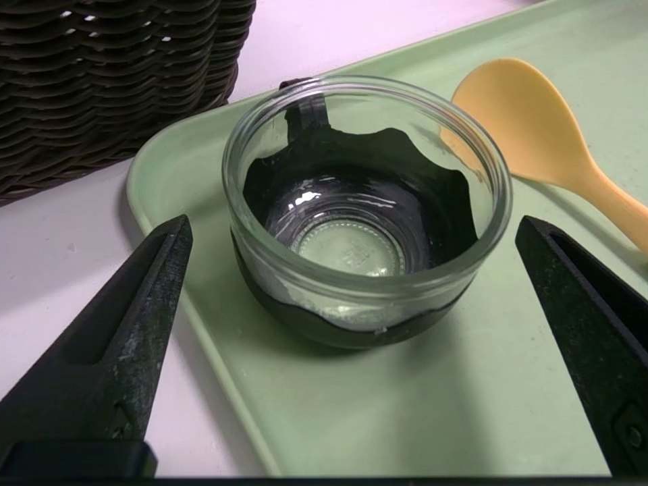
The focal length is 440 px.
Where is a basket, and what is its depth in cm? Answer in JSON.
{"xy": [38, 83], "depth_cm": 12.5}
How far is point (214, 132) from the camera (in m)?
0.184
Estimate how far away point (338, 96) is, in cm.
14.2
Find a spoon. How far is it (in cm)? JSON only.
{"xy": [506, 95], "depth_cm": 17.8}
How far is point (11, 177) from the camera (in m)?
0.156
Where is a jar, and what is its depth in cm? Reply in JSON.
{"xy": [360, 291], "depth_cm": 9.7}
